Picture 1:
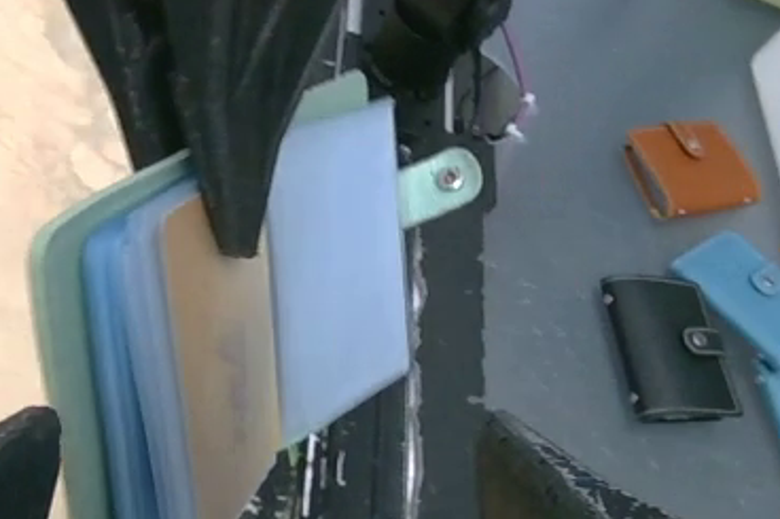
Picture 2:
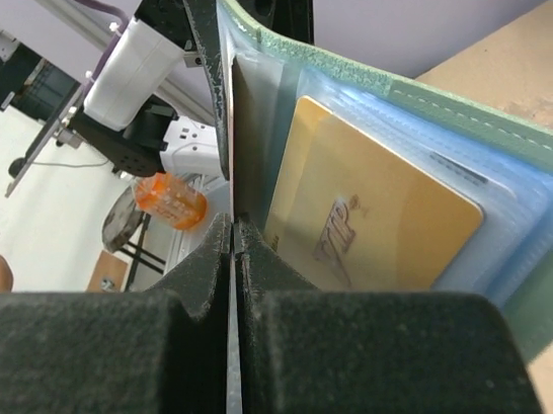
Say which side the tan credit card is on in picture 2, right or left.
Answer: right
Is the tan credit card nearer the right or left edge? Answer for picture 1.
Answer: left
